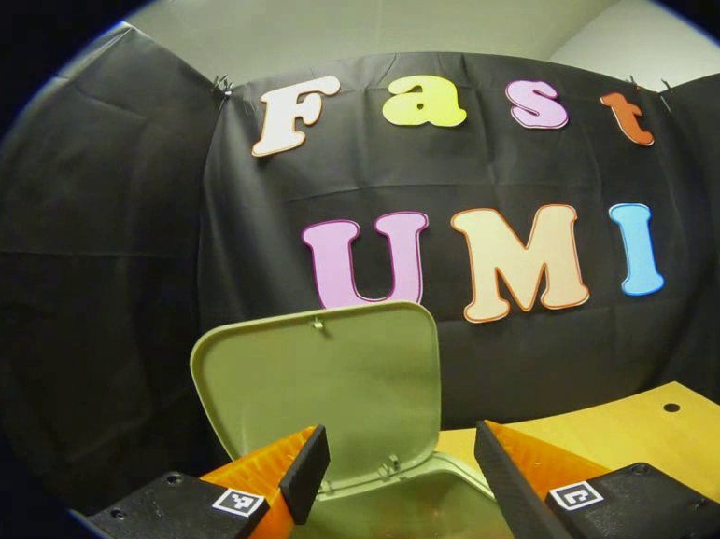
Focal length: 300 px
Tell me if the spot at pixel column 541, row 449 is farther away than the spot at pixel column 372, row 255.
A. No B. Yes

A

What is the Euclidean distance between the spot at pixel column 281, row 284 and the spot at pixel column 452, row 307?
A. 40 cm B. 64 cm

A

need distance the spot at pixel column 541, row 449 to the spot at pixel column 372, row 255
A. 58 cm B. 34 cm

A

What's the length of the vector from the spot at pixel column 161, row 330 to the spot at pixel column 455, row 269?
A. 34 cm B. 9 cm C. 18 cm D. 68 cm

D

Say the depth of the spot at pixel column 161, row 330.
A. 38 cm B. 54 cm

B

